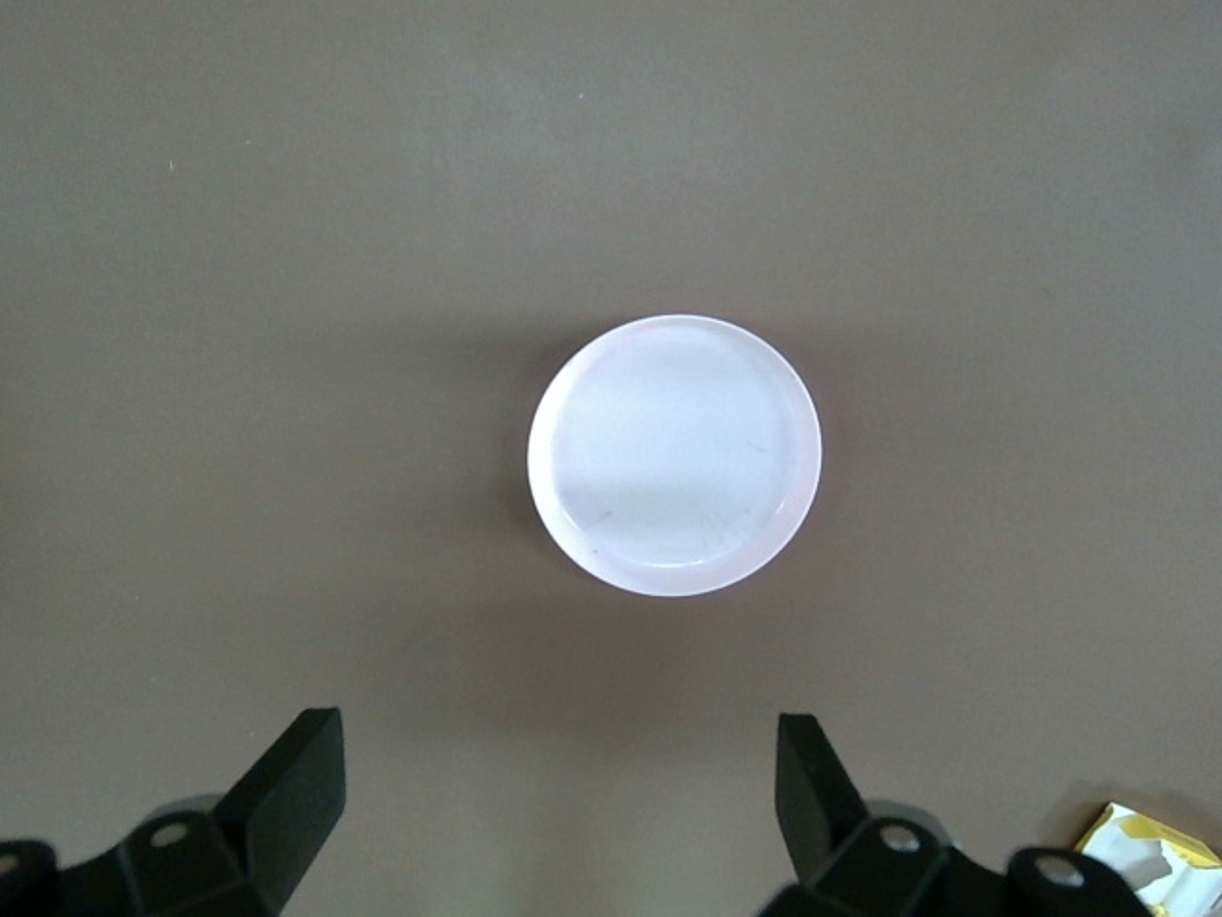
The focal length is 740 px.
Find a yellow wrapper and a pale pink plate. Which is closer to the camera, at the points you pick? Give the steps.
Yellow wrapper: at (1146, 841), depth ≈ 56.9 cm
Pale pink plate: at (674, 455), depth ≈ 47.9 cm
Comparison: 47.9 < 56.9
Closer to the camera: pale pink plate
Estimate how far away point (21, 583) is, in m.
0.50
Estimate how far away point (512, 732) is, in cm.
54.2
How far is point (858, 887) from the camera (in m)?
0.09
